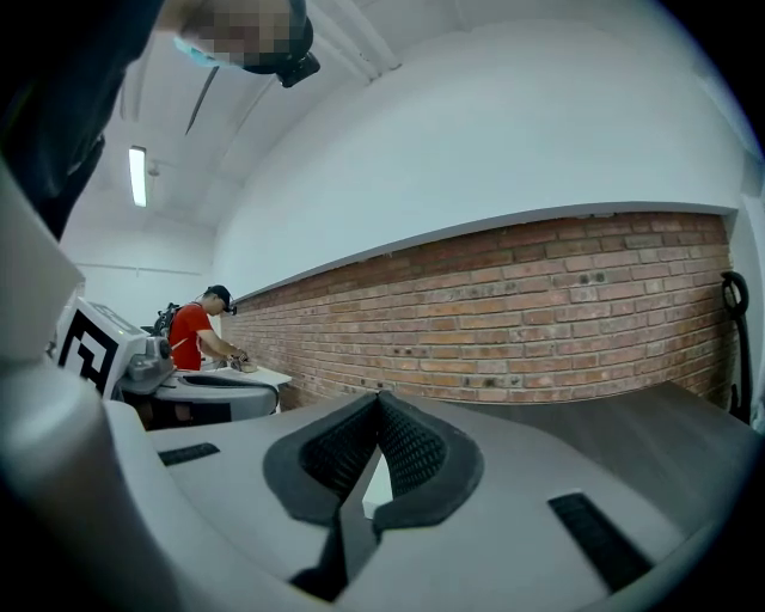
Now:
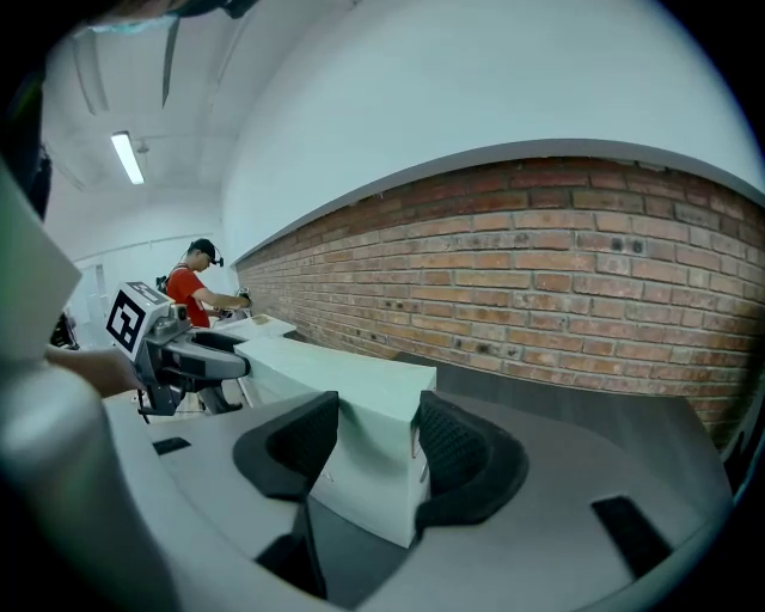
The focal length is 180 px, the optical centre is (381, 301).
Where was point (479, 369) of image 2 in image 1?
[488, 403]
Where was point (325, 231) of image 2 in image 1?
[331, 283]
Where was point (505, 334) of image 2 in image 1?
[506, 366]
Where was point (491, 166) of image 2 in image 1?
[483, 233]
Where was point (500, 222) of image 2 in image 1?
[492, 276]
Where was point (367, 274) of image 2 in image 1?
[375, 324]
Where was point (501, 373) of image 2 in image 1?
[508, 402]
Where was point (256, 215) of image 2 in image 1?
[257, 262]
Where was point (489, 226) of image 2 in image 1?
[484, 279]
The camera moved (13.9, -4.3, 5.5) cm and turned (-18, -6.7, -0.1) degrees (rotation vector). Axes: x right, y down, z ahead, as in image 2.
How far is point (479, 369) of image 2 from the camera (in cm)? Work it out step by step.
Match in image 1: (488, 403)
Lens distortion: too large to triangulate
Depth by eye ≈ 58.7 cm
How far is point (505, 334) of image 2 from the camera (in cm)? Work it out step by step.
Match in image 1: (506, 366)
Lens distortion: too large to triangulate
Depth by eye ≈ 51.4 cm
